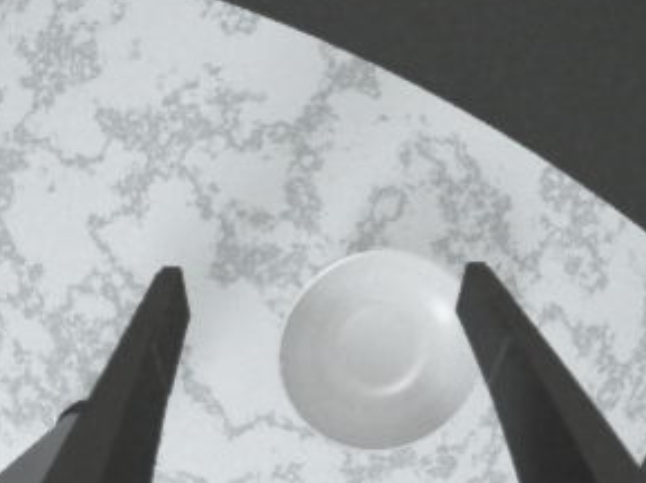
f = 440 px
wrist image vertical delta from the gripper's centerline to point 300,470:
down: 32.6 centimeters
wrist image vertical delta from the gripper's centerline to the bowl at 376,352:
down: 21.2 centimeters
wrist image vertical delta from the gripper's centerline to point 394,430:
down: 26.1 centimeters
